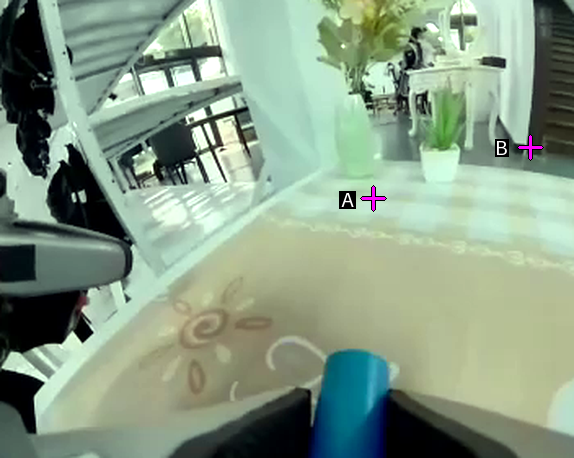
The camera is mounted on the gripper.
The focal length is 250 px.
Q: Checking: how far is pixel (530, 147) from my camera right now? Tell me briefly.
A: I'd estimate 149.3 centimeters.
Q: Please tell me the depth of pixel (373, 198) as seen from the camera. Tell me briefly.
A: Its depth is about 31.0 centimeters.
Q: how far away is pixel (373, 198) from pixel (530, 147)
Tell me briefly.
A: Roughly 241.1 centimeters.
